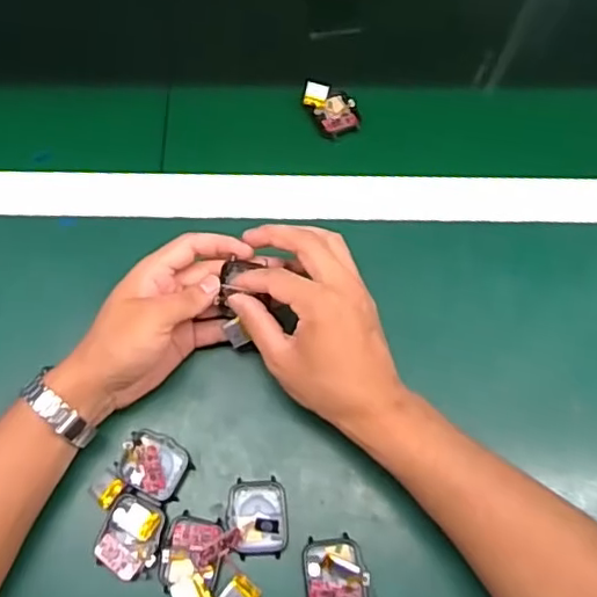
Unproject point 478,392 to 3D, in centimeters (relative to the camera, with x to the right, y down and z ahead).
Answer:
(12.8, 6.6, 49.2)

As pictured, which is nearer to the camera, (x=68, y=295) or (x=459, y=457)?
(x=459, y=457)

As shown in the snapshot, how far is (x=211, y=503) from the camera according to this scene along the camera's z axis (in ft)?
1.469

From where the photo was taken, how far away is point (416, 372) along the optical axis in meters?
0.496

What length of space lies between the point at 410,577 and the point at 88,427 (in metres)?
0.225

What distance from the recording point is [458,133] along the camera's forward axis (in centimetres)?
59.3

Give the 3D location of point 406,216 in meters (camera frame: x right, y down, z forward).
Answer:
(0.087, -0.068, 0.539)

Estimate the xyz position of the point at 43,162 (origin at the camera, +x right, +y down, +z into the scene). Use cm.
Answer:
(-22.6, -12.0, 55.2)

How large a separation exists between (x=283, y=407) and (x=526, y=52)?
670 millimetres

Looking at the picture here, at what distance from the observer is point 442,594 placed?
431 millimetres

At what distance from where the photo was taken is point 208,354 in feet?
1.585

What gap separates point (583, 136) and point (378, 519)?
1.188 feet

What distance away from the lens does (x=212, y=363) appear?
0.481m

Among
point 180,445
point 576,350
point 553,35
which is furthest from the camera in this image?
point 553,35

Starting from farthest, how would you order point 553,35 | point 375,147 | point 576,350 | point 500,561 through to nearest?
point 553,35, point 375,147, point 576,350, point 500,561

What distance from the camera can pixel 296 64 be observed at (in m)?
1.158

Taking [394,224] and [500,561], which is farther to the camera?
[394,224]

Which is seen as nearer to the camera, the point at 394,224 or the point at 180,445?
the point at 180,445

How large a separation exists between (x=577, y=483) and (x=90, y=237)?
1.294 ft

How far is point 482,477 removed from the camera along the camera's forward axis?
0.397 m

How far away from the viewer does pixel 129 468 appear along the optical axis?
44.4 cm

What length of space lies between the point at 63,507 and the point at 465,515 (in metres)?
0.253

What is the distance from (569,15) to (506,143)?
1.144ft
